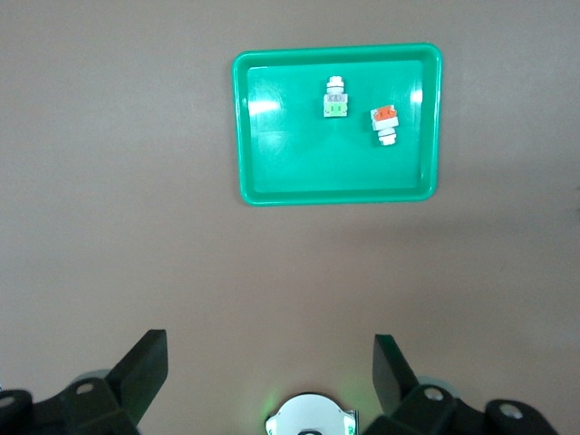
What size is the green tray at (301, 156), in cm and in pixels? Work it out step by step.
Real span: about 33.5 cm
Edge pixels: (237, 129), (439, 121)
Apparent span = sqrt((439 - 237)^2 + (129 - 121)^2) = 202 px
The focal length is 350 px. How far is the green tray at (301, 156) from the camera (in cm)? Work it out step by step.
Distance from the camera = focal length * real span / apparent span = 350 * 33.5 / 202 = 58.0 cm
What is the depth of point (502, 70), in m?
0.577
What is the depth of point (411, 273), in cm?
66.1
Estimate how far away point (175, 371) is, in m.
0.721
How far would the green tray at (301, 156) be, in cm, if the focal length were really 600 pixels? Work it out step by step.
Distance from the camera = focal length * real span / apparent span = 600 * 33.5 / 202 = 99.5 cm
